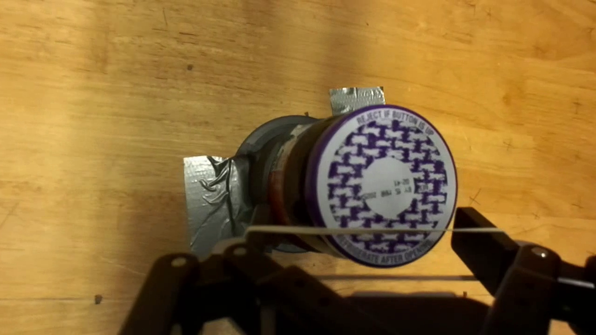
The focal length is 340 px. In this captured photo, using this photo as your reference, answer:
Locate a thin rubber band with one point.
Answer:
(373, 231)

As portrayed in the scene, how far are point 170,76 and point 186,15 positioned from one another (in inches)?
1.83

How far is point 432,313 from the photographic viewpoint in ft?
0.291

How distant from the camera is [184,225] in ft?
0.788

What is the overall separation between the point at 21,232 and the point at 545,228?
42.9 cm

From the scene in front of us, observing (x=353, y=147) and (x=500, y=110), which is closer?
(x=353, y=147)

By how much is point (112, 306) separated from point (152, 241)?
0.156 feet

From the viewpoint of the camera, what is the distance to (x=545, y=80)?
33.7 cm

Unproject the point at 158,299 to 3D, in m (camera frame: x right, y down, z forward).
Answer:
(-0.037, 0.035, 0.091)

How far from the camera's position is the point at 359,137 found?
0.140 metres

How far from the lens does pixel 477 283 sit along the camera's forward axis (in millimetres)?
309

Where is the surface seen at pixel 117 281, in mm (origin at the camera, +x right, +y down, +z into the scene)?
(-121, 75, 227)

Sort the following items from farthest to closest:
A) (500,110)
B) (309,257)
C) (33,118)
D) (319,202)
(500,110)
(309,257)
(33,118)
(319,202)

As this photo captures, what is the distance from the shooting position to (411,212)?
0.144 meters

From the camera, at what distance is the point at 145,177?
234mm

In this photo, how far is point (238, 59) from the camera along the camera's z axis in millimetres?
255

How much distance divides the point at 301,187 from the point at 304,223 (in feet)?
0.052

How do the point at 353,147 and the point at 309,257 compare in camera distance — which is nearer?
the point at 353,147
